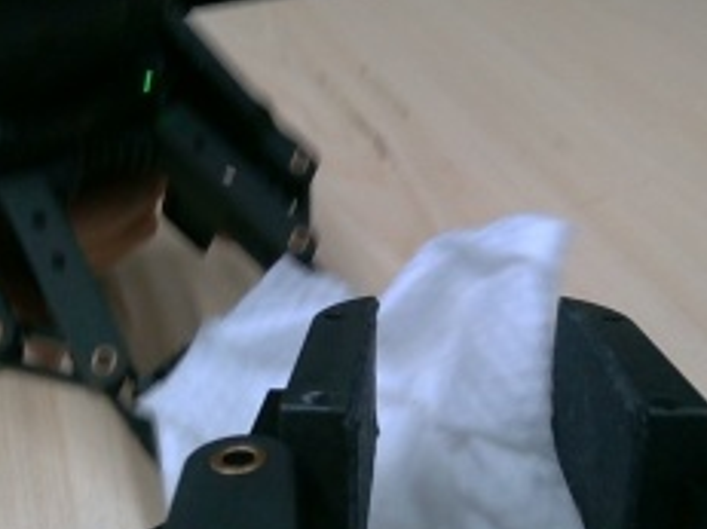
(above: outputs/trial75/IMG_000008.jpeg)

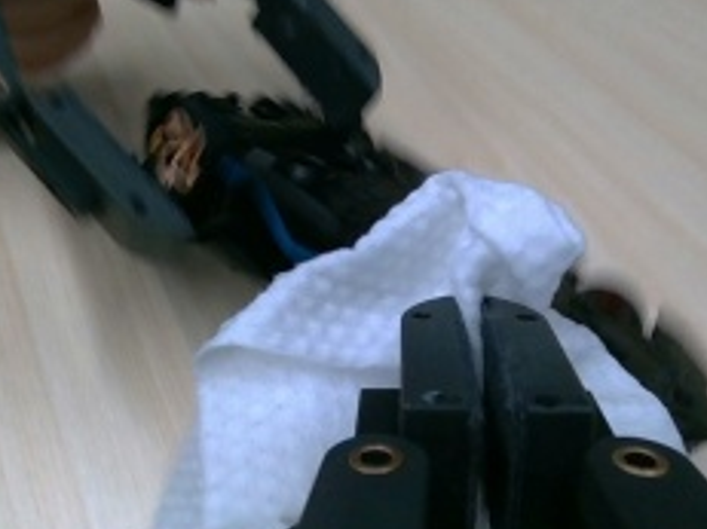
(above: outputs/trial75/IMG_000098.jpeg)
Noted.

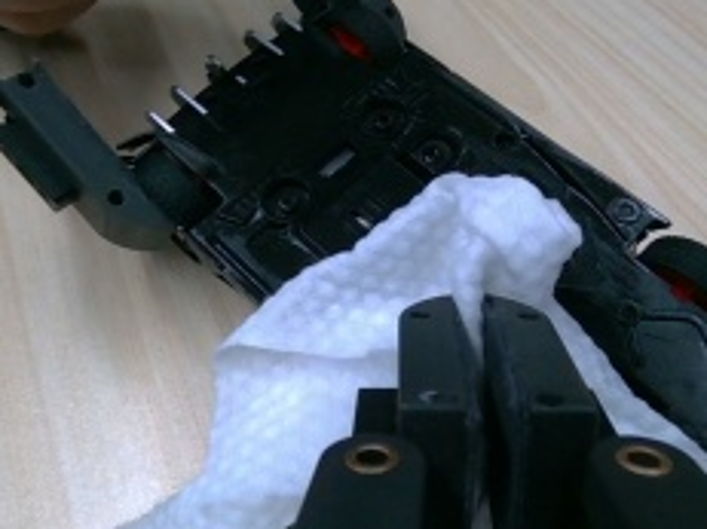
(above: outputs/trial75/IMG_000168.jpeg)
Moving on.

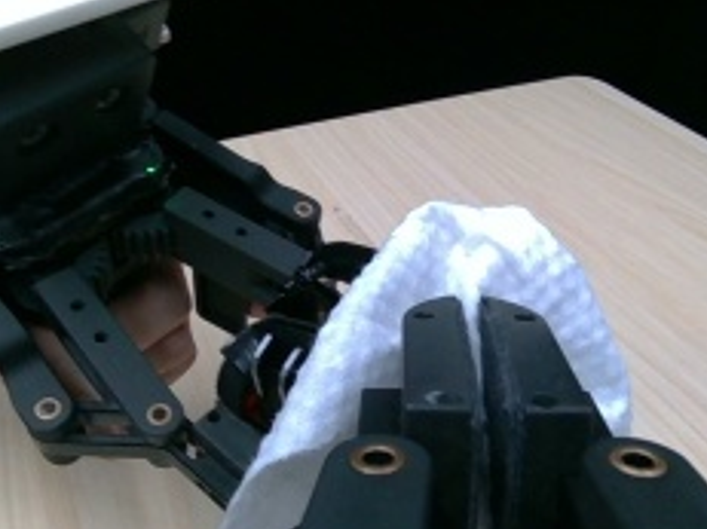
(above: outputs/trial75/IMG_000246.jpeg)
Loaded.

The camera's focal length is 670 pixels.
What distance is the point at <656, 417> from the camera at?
29.3 cm.
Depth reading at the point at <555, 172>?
47.0 cm.
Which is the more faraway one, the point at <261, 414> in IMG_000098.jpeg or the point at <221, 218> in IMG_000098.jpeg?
The point at <221, 218> in IMG_000098.jpeg.
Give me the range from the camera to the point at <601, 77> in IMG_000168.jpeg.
20.1 cm.
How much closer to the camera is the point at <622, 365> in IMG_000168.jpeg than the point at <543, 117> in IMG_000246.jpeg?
45.1 cm.
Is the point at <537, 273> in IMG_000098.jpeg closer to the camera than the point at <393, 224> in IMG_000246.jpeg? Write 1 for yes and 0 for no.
1
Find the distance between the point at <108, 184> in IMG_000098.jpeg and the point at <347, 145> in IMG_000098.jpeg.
6.8 cm.
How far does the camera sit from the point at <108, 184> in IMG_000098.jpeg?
14.0 cm.
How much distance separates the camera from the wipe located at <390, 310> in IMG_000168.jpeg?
9.4 cm.
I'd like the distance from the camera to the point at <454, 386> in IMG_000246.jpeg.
7.6 cm.
